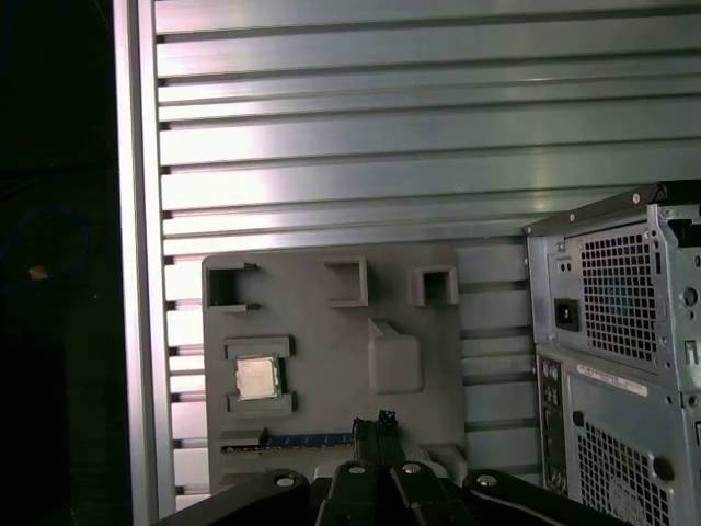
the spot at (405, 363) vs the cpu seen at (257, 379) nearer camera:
the spot at (405, 363)
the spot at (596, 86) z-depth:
15.2 inches
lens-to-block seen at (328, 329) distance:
14.6 inches
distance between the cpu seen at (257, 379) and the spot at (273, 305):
2.5 inches
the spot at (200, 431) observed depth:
14.7 inches
